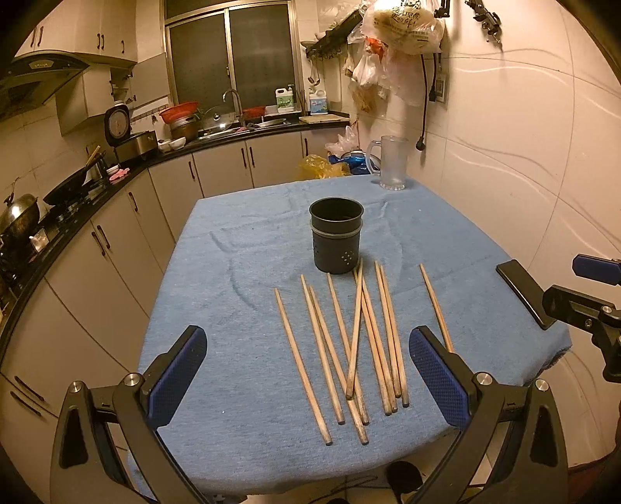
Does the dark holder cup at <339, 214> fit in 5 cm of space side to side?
No.
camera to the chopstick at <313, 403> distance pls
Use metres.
Approx. 0.221 m.
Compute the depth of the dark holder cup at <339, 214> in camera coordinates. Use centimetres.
Approx. 38.5 cm.
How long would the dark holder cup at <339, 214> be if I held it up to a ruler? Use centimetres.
Approx. 12.4 cm.
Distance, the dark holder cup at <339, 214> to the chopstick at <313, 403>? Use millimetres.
Approx. 284 mm.
